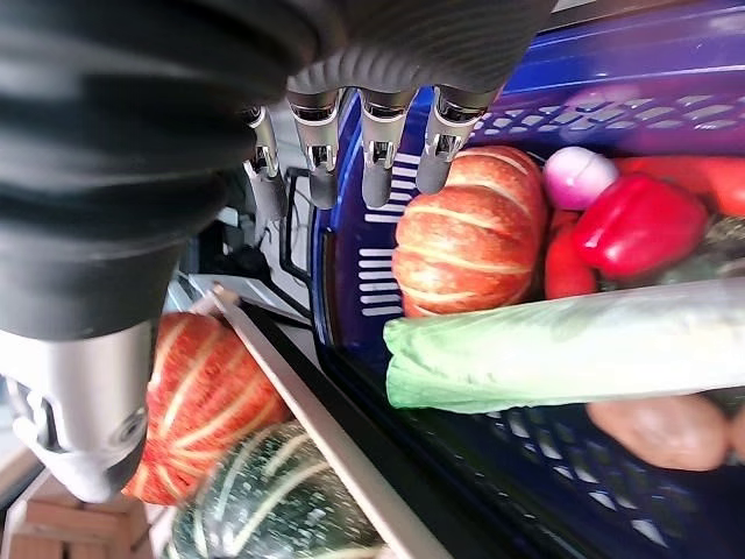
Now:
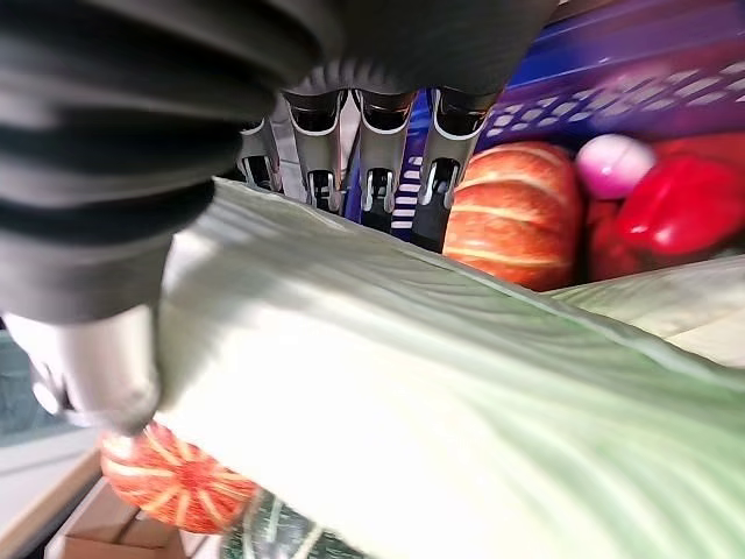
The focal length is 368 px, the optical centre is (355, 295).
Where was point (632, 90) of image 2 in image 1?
[595, 109]
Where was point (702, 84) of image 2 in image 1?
[662, 109]
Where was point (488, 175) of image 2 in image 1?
[457, 178]
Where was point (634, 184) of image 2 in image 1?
[594, 198]
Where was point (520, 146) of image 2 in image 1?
[491, 151]
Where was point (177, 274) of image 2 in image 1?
hidden
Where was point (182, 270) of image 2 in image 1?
hidden
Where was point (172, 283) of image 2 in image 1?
hidden
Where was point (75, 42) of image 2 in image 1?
on the gripper
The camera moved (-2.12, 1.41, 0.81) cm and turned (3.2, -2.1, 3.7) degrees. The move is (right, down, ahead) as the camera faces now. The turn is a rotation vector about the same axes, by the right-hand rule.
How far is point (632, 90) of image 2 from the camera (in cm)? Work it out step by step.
Match in image 1: (595, 109)
Lens distortion: small
Without the rotation = (595, 109) rotated by (-3.2, 2.1, -3.7) degrees = (596, 115)
Parallax in x = 596 - 632 = -36 px
Pixels from centre = 596 - 355 = 241 px
Depth = (focal length · move right - pixels from centre · move ahead) / parallax = (368 · (-2.12) - 241 · 0.81) / (-36) = (-780.16 - 195.21) / (-36) = -975.37 / (-36) = 27.1 cm
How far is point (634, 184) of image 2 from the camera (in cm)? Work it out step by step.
Match in image 1: (594, 198)
Lens distortion: small
Without the rotation = (594, 198) rotated by (-3.2, 2.1, -3.7) degrees = (604, 202)
Parallax in x = 604 - 634 = -30 px
Pixels from centre = 604 - 355 = 249 px
Depth = (focal length · move right - pixels from centre · move ahead) / parallax = (368 · (-2.12) - 249 · 0.81) / (-30) = (-780.16 - 201.69) / (-30) = -981.85 / (-30) = 32.7 cm
